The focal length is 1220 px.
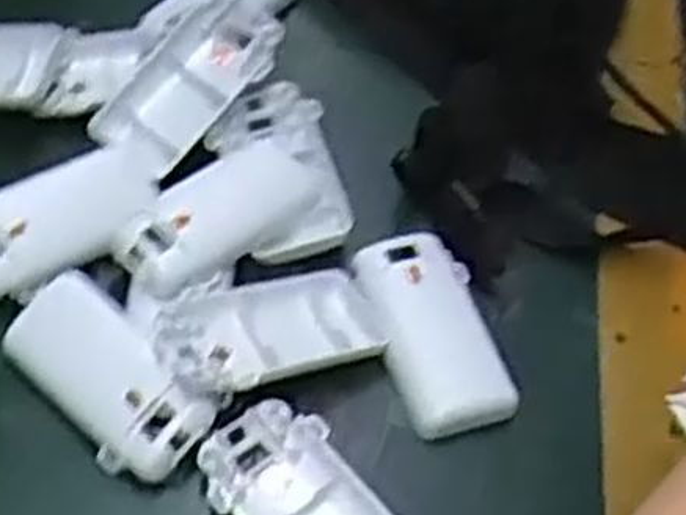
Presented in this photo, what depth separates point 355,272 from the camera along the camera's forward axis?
0.544 m

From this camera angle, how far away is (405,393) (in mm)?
514

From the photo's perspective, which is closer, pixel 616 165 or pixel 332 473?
pixel 332 473

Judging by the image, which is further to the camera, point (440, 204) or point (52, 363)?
point (440, 204)

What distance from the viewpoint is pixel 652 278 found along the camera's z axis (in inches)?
21.86

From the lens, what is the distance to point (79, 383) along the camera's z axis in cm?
48.8

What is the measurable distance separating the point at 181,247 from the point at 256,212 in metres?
0.052

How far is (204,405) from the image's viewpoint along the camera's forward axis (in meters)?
0.475

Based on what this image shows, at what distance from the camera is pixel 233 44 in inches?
23.91

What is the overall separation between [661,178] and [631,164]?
15mm

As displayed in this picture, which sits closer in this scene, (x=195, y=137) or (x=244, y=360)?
(x=244, y=360)

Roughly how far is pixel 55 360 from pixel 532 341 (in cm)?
20.4

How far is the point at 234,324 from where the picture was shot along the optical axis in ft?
1.647

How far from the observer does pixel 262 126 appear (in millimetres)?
601

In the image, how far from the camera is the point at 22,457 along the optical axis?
483mm

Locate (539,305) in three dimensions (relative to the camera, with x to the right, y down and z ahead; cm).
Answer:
(8.6, 2.1, 54.4)

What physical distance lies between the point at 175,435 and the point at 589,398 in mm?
179

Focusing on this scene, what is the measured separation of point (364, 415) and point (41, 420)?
132mm

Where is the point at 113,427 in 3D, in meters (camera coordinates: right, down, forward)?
(-0.090, 0.067, 0.477)

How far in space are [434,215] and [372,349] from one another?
0.077m

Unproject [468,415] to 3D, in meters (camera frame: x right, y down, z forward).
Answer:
(0.051, 0.064, 0.504)
